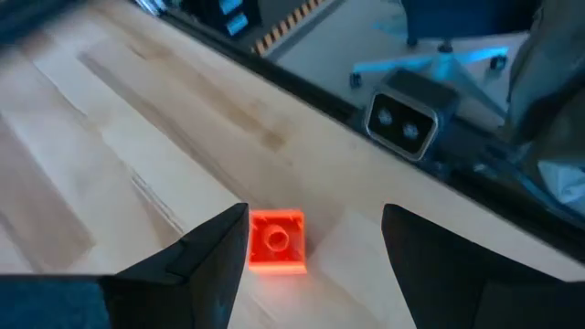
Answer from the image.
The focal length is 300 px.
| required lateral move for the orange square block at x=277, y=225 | Left |
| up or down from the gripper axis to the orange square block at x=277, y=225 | Down |
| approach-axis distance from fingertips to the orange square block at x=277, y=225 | 5.2 centimetres |
